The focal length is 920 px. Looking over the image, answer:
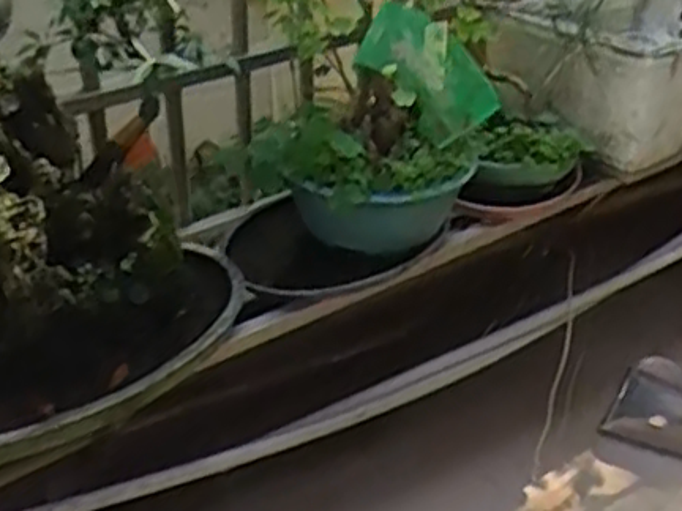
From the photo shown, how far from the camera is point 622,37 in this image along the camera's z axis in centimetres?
144.9

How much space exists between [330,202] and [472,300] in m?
0.58

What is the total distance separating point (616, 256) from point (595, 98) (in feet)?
1.19

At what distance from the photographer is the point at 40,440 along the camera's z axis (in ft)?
3.28

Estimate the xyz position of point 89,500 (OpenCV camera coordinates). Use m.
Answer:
(-0.328, 0.320, 1.211)

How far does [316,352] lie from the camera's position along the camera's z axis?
62.42 inches

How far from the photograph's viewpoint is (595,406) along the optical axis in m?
1.91

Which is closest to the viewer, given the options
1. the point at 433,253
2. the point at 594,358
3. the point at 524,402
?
the point at 433,253

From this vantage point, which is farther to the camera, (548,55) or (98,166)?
(548,55)

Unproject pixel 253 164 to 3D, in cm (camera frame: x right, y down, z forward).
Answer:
(-12.9, -13.4, 136.8)

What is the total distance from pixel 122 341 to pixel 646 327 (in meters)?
1.32

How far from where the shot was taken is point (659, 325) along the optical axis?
2084 millimetres

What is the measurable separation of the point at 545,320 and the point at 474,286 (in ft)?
0.46

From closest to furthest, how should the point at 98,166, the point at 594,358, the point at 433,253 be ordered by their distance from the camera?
the point at 98,166, the point at 433,253, the point at 594,358

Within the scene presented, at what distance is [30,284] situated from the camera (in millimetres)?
1012

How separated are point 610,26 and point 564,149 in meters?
0.21

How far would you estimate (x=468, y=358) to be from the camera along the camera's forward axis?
1581 millimetres

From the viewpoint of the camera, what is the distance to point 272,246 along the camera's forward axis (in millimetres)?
1431

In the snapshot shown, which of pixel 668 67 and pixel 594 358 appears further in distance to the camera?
pixel 594 358

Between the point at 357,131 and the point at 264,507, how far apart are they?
29.55 inches

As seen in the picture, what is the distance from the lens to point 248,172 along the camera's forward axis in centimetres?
139.8

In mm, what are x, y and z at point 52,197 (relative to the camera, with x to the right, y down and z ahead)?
(-323, -65, 1041)
